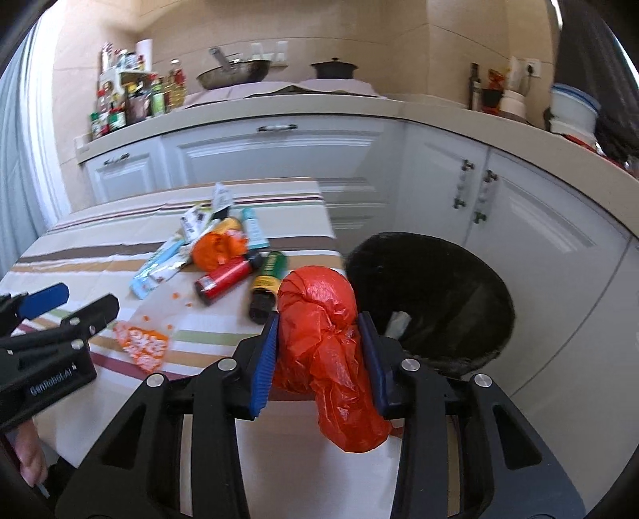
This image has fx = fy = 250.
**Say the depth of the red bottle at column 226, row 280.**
19.7 centimetres

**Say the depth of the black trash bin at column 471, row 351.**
31.9 centimetres

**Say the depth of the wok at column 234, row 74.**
67.1 centimetres

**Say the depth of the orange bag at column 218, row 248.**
21.2 centimetres

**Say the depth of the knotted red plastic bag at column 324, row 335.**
9.6 centimetres

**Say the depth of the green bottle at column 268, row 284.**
18.5 centimetres

